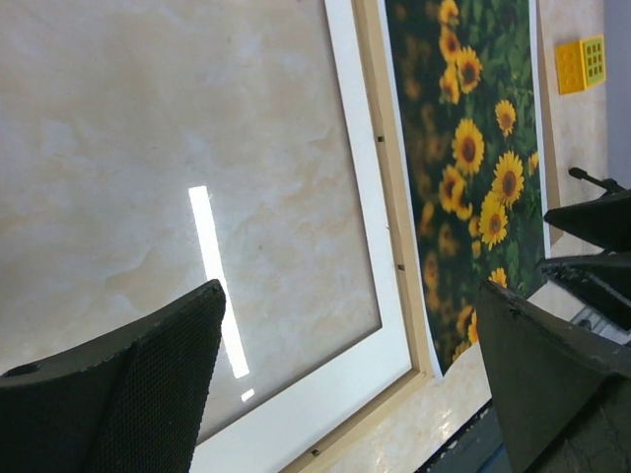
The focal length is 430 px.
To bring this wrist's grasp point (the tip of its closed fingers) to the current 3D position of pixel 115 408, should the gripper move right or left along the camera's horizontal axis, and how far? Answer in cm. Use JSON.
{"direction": "left", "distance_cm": 4.9}

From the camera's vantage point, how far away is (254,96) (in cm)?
26.2

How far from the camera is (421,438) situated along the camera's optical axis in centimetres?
38.9

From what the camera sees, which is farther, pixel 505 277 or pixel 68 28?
pixel 505 277

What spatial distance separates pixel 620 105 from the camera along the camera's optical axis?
28.18 inches

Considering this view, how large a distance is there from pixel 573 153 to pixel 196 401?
2.131ft

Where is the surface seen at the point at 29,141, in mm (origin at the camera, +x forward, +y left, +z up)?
(194, 124, 41)

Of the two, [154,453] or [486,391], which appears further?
[486,391]

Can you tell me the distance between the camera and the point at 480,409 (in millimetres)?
456

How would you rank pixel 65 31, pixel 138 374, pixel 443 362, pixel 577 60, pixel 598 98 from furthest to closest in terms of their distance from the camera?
pixel 598 98, pixel 577 60, pixel 443 362, pixel 65 31, pixel 138 374

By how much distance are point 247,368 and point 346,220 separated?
0.12 meters

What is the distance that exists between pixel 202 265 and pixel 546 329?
19.2cm

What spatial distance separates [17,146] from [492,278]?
0.42 meters

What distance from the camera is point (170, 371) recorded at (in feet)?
0.34

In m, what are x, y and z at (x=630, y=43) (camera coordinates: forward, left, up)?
(0.683, -0.542, 0.332)

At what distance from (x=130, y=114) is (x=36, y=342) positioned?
115 mm

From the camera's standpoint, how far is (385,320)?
0.34 m

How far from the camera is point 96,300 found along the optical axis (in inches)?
8.41

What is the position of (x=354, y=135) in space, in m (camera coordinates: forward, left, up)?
(0.313, -0.029, 0.074)

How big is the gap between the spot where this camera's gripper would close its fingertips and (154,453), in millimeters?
76

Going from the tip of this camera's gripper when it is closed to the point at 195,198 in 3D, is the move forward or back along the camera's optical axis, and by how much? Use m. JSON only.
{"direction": "forward", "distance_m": 0.094}

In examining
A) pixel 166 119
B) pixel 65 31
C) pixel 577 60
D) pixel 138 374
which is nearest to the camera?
pixel 138 374

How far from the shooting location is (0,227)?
19.0 cm

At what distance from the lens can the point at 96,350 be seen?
9.0cm

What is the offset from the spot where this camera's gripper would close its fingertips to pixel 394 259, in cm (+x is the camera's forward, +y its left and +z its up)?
(19.5, -5.3, 0.0)

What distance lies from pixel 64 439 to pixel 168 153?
0.607 ft

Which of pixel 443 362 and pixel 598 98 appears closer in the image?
pixel 443 362
